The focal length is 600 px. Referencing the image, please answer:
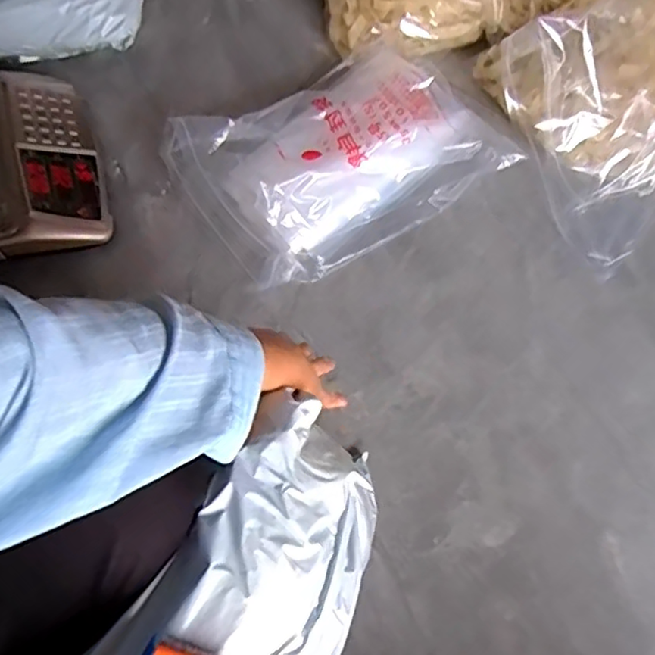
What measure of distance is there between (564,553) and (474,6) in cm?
77.9

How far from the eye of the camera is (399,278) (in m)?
0.85

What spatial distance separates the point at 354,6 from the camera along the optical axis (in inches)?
36.29

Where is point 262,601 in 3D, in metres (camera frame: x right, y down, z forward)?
(-0.040, 0.172, 0.379)

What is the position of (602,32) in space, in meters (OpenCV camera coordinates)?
(0.402, -0.432, 0.861)

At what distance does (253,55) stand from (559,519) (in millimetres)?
824

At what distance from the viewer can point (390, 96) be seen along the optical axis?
0.88 m

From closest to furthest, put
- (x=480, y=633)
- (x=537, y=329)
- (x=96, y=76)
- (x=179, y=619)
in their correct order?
(x=179, y=619)
(x=480, y=633)
(x=537, y=329)
(x=96, y=76)

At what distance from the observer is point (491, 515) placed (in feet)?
2.43

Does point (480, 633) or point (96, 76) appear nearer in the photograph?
point (480, 633)

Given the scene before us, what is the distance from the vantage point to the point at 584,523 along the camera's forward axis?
742 millimetres

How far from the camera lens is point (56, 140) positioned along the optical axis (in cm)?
86.2

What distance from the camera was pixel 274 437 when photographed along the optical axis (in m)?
0.42

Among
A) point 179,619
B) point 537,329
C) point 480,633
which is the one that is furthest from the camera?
point 537,329

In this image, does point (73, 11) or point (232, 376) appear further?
point (73, 11)

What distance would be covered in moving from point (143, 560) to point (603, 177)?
2.682ft

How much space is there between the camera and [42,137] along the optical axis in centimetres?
85.4

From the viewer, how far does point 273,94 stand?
98.2 cm

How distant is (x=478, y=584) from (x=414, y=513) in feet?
0.36

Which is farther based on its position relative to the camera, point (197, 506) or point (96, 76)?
point (96, 76)

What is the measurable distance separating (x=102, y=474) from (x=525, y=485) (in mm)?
588

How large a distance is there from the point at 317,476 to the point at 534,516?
1.422ft

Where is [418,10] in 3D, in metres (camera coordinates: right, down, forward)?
(0.137, -0.476, 0.897)
